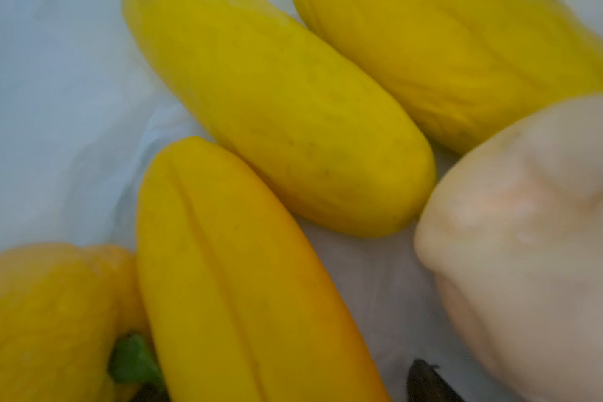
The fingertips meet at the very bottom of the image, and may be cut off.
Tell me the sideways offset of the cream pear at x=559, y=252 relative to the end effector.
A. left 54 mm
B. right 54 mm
B
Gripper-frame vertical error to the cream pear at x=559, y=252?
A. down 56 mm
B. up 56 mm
B
